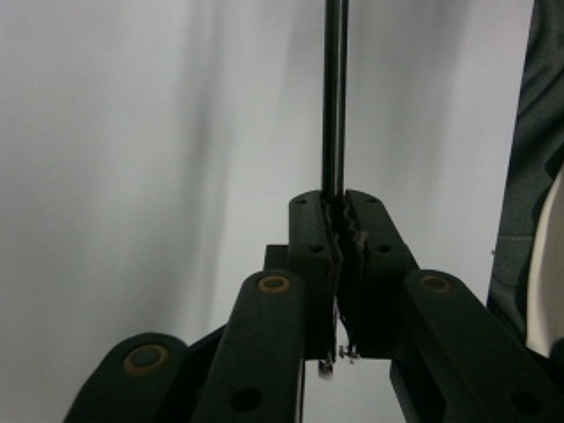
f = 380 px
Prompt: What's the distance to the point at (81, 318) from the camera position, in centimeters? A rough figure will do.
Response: The point at (81, 318) sits about 18 cm away.

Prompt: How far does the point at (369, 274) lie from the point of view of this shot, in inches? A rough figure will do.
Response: Around 3 in.

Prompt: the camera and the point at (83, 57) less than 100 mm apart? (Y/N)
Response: N

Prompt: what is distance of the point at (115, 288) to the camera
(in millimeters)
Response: Approximately 181 mm.

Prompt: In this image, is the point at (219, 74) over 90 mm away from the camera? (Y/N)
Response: Y

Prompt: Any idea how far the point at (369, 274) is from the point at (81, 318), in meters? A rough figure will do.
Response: Roughly 0.15 m in a straight line.

